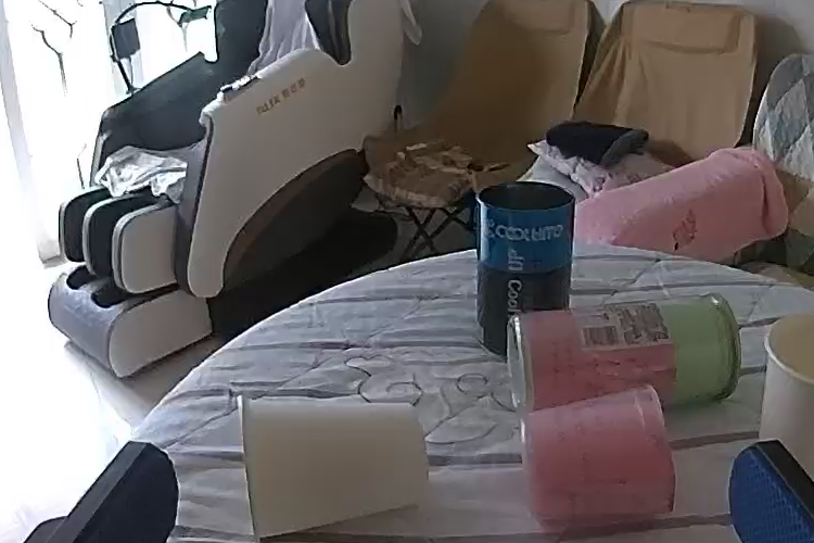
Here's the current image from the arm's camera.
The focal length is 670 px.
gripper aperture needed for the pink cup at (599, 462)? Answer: approximately 6.7 centimetres
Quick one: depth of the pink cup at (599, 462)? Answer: approximately 29.0 centimetres
